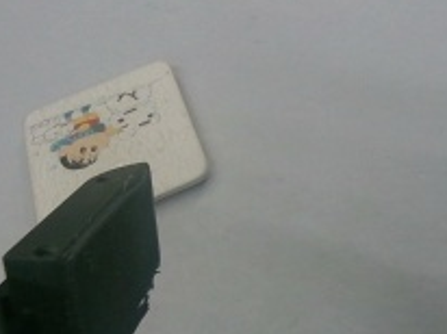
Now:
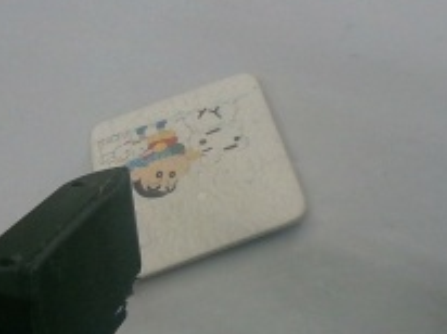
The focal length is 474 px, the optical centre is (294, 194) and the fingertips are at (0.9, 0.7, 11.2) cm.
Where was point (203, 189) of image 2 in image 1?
[120, 159]
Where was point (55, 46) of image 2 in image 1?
out of view
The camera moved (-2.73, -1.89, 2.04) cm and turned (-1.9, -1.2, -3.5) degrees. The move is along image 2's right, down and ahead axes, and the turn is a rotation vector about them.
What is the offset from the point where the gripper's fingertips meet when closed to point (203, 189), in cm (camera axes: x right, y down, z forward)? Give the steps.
Same point in image 1: (120, 159)
Lens distortion: small
Without the rotation = (120, 159) rotated by (1.9, 1.2, 3.5) degrees = (134, 133)
Parallax in x = 134 - 203 = -69 px
Pixels from centre = 134 - 294 = -160 px
Depth = (focal length * move right - pixels from centre * move ahead) / parallax = (474 * (-2.73) - (-160) * 2.04) / (-69) = (-1294.02 - (-326.4)) / (-69) = -967.62 / (-69) = 14.0 cm
Right of the camera = (x - centre x) * depth / focal length = (203 - 294) * 14.0 / 474 = -2.7 cm
Down from the camera = (y - centre y) * depth / focal length = (189 - 194) * 14.0 / 474 = -0.1 cm
Offset = (right, down, depth) - fingertips = (-2.7, -0.1, 14.0) - (0.9, 0.7, 11.2) = (-3.6, -0.8, 2.8) cm
Between the fingers? no
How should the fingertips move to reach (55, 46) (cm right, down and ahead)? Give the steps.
Same point in image 1: out of view, so can't triangulate
Estimated depth ~ 18.0 cm
Right of the camera = (x - centre x) * depth / focal length = (55 - 294) * 18.0 / 474 = -9.1 cm
Down from the camera = (y - centre y) * depth / focal length = (46 - 194) * 18.0 / 474 = -5.6 cm
Offset = (right, down, depth) - fingertips = (-9.1, -5.6, 18.0) - (0.9, 0.7, 11.2) = (-10.0, -6.3, 6.8) cm
Between the fingers? no
